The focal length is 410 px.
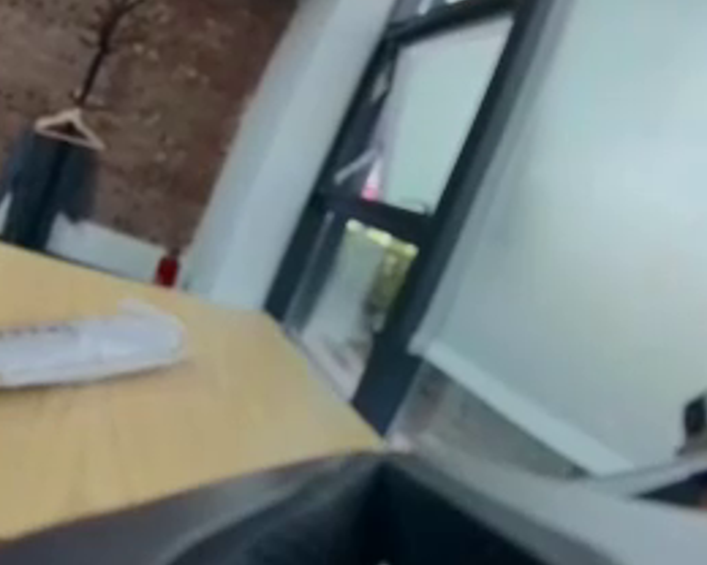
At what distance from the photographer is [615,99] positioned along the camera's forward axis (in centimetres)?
80.2

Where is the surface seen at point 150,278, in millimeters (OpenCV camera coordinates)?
(-1392, -15, 2669)

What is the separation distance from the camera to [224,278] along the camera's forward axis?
176.4 centimetres

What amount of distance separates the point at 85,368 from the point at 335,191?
4.672 ft

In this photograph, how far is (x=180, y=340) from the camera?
0.513 m

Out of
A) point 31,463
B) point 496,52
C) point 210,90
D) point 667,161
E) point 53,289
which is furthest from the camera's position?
point 210,90

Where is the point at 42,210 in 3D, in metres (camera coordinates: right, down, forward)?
(-1.826, -0.391, 2.059)

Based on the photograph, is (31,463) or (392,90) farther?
(392,90)

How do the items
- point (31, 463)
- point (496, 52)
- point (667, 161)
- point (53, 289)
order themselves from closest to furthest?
point (31, 463)
point (53, 289)
point (667, 161)
point (496, 52)

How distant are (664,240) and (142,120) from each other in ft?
9.053

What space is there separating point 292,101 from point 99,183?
5.058ft

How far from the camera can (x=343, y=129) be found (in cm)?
176.5

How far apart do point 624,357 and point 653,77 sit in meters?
0.633

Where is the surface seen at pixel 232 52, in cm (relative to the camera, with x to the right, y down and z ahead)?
(-83.1, -153.3, 245.2)

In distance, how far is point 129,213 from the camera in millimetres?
2489

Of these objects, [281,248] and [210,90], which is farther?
[210,90]

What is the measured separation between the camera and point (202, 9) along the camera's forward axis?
2273mm

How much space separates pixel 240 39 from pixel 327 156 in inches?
55.36

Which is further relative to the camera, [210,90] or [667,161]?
[210,90]

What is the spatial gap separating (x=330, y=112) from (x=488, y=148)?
0.973 m

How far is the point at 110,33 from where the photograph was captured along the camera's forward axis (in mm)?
1908

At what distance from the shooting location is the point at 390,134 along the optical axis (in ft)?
5.639

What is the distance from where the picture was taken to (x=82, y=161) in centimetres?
215.6
